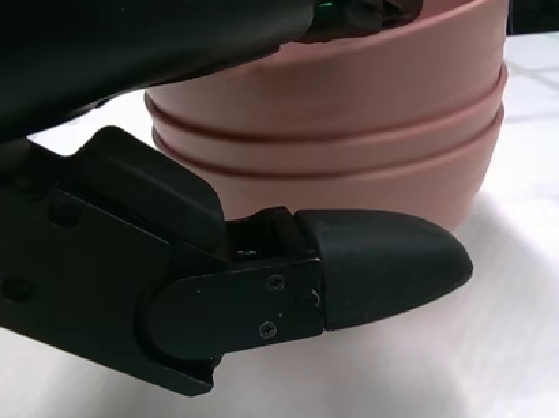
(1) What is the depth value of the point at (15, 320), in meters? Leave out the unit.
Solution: 0.08
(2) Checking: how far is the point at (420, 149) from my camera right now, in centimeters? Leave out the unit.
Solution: 15
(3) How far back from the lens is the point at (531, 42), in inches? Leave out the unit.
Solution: 20
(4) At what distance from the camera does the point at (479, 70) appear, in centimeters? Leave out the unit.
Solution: 14
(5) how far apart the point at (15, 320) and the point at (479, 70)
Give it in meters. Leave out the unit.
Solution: 0.13
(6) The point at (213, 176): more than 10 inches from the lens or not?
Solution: no
